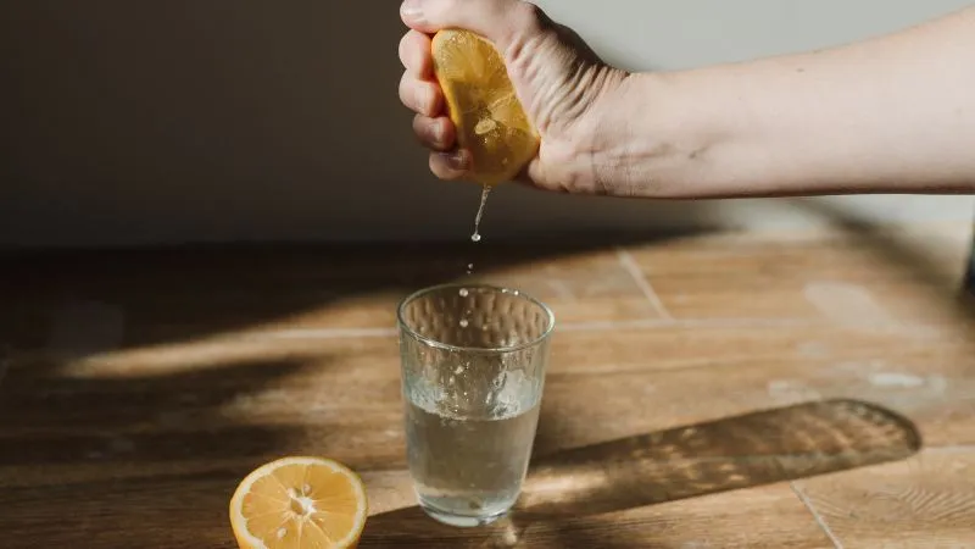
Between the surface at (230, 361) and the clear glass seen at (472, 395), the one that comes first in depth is the clear glass seen at (472, 395).
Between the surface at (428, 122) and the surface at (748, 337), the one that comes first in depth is the surface at (428, 122).
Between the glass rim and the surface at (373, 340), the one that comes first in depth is the glass rim.
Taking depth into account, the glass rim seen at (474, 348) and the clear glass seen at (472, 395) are 24mm apart.
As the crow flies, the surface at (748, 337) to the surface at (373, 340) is 238mm.
